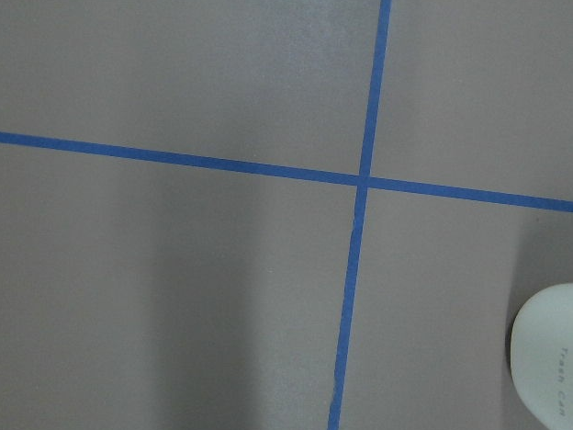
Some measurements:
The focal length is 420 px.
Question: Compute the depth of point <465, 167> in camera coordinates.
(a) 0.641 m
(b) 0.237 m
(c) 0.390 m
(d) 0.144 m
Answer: (c) 0.390 m

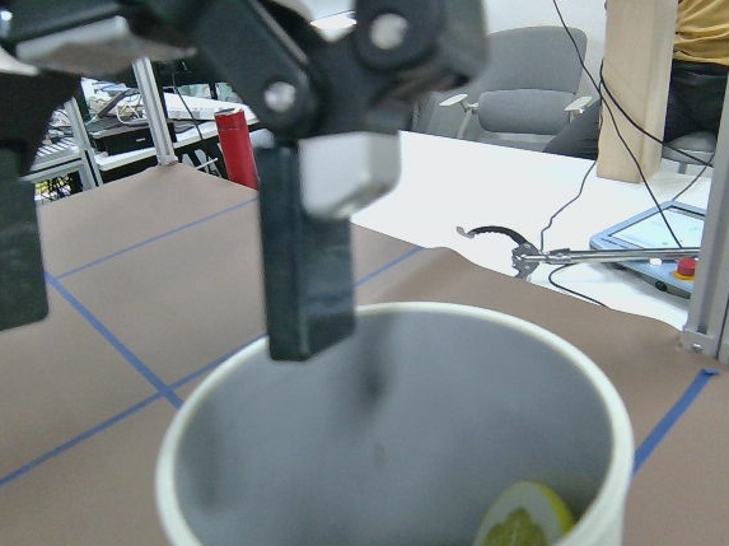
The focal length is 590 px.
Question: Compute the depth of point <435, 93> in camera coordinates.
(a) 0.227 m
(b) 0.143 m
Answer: (b) 0.143 m

